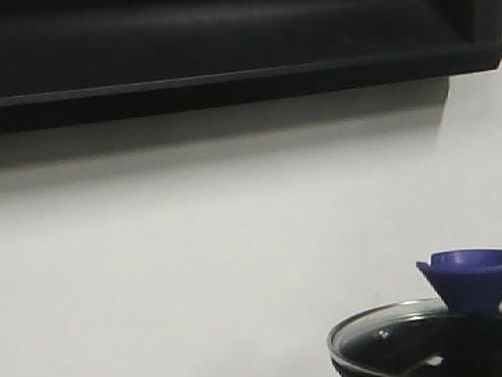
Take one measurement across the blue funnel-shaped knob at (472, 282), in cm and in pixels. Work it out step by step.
Physical size ≈ 3.9 cm
Endpoints: (472, 249), (472, 313)
Size in pixels = 313 − 249 = 64 px
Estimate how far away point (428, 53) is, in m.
0.592
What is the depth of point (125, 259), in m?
0.586
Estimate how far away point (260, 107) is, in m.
0.610
